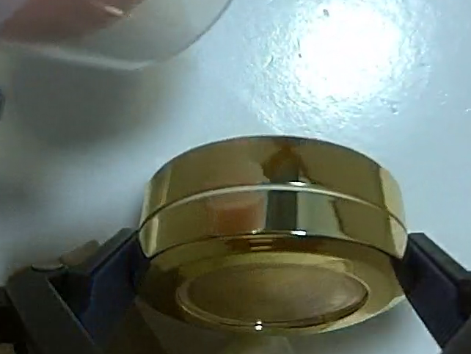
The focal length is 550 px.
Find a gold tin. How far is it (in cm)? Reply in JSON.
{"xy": [273, 235], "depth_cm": 10.3}
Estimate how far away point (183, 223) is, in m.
0.110
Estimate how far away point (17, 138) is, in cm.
18.2
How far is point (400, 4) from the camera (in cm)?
20.0
